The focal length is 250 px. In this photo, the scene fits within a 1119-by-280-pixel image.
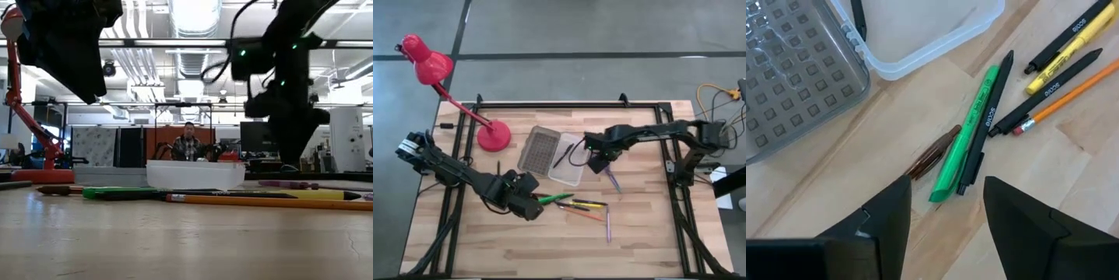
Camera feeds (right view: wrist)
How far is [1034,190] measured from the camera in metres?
0.23

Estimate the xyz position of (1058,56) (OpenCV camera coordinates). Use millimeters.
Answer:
(124, -82, 250)

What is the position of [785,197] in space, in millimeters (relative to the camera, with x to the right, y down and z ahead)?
(-126, 49, 211)

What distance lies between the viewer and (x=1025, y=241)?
0.07 meters

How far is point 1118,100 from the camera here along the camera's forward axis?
0.25 m

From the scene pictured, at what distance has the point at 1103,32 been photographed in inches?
10.50

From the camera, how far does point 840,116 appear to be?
22.7 cm

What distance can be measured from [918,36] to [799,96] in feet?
0.42

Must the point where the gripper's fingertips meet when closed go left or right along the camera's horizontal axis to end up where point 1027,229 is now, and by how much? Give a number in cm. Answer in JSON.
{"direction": "right", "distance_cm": 2.0}

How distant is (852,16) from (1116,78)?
0.27m

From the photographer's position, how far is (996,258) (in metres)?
0.22

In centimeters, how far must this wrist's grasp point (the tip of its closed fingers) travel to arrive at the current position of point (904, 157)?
12.0

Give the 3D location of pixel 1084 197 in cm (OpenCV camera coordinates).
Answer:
(13.9, 5.2, 23.3)

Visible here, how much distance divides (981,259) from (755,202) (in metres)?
0.20

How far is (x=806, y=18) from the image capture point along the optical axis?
24.1 centimetres

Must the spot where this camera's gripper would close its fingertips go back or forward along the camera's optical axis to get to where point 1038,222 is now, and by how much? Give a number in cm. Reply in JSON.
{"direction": "back", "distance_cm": 4.3}

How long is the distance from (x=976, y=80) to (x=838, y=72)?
0.428 ft

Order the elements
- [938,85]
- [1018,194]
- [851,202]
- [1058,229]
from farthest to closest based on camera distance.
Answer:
[938,85], [851,202], [1018,194], [1058,229]

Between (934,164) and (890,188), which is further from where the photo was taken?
(934,164)

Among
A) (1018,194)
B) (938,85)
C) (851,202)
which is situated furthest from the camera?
(938,85)

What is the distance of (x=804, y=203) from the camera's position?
0.693 feet

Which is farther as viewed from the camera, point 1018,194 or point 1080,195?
point 1080,195

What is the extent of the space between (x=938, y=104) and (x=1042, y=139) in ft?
0.34

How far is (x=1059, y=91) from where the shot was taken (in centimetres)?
25.0

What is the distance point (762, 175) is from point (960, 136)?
0.578ft

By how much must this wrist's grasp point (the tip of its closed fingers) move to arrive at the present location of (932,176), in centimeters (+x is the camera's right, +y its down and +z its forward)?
(-0.7, 1.2, 11.5)

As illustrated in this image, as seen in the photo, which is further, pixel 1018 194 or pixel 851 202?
pixel 851 202
